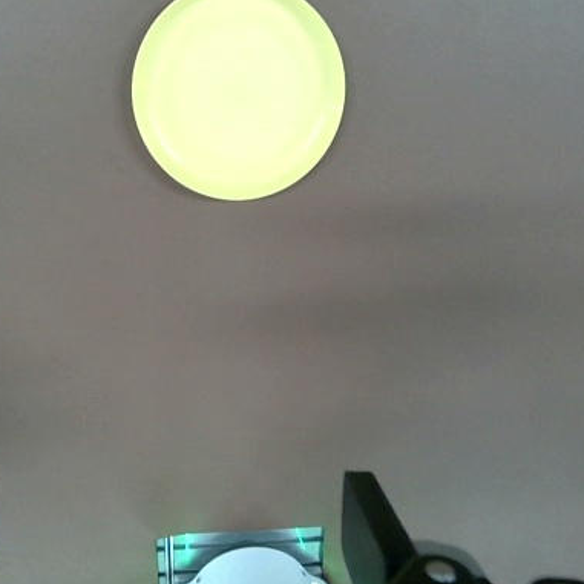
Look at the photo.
The move that takes the tool tip to the yellow plate located at x=239, y=88, in its own frame, is four centimetres to the right, eighteen centimetres up and thirty-eight centimetres forward.
